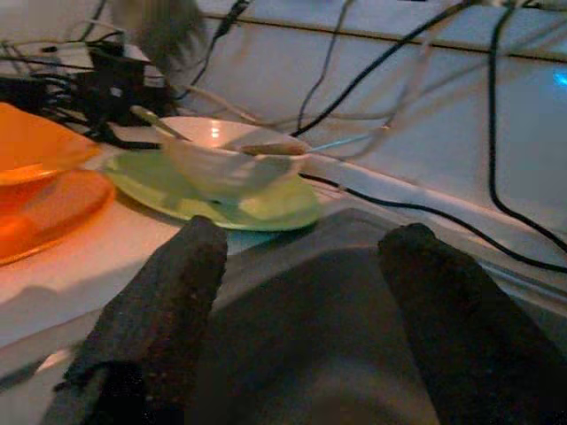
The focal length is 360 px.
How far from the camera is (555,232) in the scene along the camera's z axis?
1.149 feet

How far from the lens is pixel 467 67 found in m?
0.360

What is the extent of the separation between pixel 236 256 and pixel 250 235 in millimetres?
39

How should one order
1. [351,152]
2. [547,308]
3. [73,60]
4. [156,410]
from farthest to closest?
[73,60], [351,152], [547,308], [156,410]

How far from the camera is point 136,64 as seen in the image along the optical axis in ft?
1.870

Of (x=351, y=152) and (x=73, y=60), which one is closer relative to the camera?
(x=351, y=152)

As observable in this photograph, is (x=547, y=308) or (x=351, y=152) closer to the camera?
(x=547, y=308)

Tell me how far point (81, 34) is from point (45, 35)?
0.059 meters

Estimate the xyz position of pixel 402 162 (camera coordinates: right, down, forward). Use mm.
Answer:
(146, -54, 426)

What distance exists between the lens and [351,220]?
1.247 ft

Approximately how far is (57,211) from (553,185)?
44.4cm

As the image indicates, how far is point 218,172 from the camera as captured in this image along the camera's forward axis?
0.978 ft

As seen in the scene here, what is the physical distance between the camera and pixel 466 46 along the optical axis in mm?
356

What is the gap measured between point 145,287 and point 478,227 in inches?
15.66

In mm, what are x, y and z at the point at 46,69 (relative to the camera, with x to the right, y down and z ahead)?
(-428, -249, 632)

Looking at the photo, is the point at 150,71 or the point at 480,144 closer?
the point at 480,144

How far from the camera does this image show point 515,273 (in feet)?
1.077

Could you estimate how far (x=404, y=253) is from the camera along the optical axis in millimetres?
92

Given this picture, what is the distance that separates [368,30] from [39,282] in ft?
1.329

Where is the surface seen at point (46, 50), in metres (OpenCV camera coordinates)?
(-0.404, -0.269, 0.597)

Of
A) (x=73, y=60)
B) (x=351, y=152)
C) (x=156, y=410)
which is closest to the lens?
(x=156, y=410)

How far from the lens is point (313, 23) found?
448 mm

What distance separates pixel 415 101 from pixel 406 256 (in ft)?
1.165
